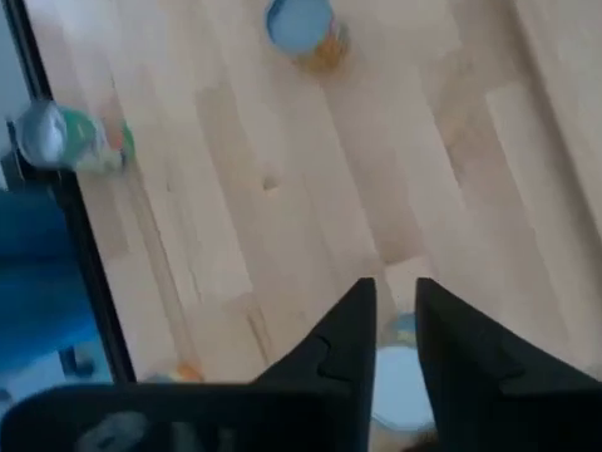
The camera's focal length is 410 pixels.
the smaller can at (305, 30) left-right relation to gripper	Left
in-hand camera vertical offset from the gripper's centerline to the smaller can at (305, 30)	Up 3.5 inches
